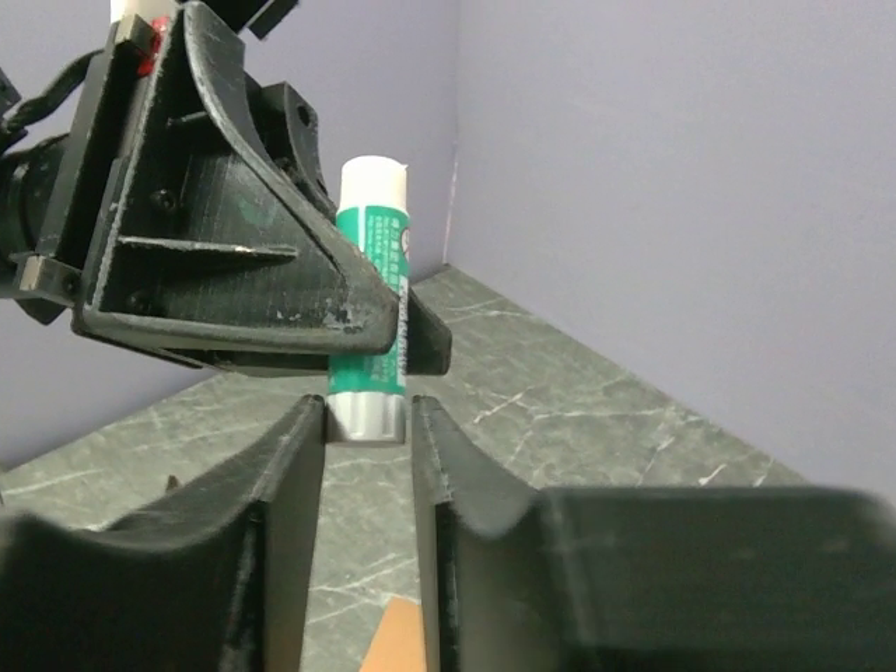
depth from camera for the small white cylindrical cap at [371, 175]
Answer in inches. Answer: 6.2 in.
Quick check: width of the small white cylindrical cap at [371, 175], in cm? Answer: 1.7 cm.
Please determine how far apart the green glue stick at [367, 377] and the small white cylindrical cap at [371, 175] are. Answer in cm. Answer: 5.3 cm.
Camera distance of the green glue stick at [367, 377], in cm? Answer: 14.3 cm.
